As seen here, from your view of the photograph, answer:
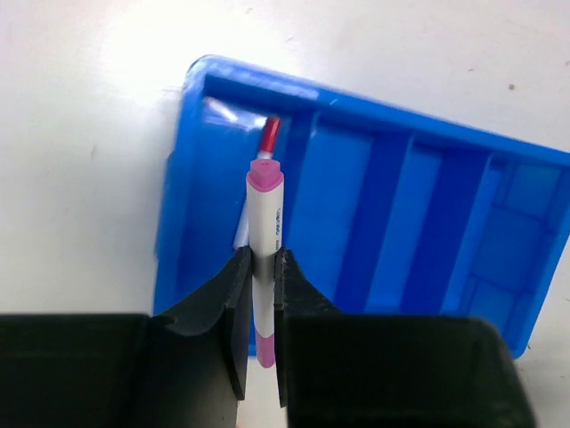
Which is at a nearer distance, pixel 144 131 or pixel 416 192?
pixel 144 131

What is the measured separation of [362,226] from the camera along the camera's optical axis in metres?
0.327

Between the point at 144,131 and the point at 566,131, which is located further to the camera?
the point at 566,131

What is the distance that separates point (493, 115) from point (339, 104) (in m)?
0.224

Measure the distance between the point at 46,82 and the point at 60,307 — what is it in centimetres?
18.3

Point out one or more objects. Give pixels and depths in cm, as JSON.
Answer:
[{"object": "pink-white pen", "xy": [265, 209], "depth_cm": 13.0}]

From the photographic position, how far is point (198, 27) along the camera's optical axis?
270mm

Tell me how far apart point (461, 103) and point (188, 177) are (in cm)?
28.4

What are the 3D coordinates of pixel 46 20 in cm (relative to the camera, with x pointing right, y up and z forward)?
(-16.5, 14.0, 24.6)

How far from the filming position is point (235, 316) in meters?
0.078

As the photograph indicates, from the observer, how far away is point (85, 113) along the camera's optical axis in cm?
26.7

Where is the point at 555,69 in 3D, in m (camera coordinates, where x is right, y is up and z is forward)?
(0.292, 0.156, 0.365)

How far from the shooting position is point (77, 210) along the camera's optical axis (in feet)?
0.927

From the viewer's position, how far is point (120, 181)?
285 mm

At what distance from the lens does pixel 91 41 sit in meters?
0.256

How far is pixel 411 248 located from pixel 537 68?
22.7 cm

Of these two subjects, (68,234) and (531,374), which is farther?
(531,374)

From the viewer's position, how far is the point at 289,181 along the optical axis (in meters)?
0.289
